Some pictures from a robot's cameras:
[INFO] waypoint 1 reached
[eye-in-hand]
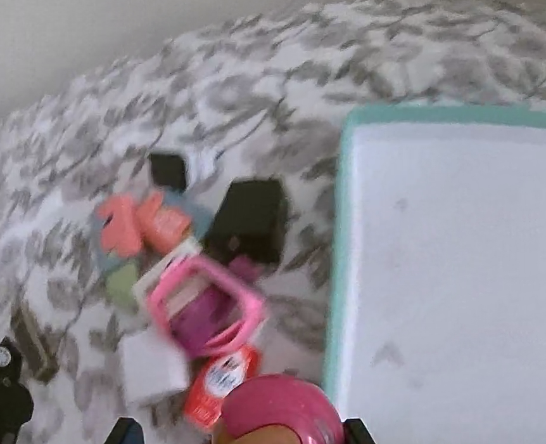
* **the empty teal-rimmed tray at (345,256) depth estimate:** 20.8 centimetres
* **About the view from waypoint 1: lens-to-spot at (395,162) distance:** 26.3 centimetres
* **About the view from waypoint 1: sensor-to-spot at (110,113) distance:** 45.2 centimetres
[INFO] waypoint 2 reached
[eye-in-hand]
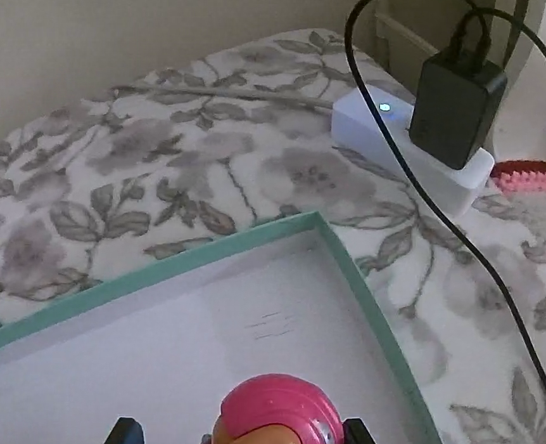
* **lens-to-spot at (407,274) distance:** 21.6 centimetres
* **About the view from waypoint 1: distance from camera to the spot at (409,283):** 21.0 centimetres
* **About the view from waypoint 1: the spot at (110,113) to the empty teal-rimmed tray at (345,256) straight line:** 37.7 centimetres
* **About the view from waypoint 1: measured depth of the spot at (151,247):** 27.9 centimetres
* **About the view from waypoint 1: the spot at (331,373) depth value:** 16.8 centimetres
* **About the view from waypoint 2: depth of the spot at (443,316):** 19.7 centimetres
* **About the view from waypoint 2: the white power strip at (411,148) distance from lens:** 24.4 centimetres
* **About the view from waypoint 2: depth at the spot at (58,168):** 30.5 centimetres
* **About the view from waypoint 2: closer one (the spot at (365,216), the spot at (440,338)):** the spot at (440,338)
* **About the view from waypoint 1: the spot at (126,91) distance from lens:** 47.5 centimetres
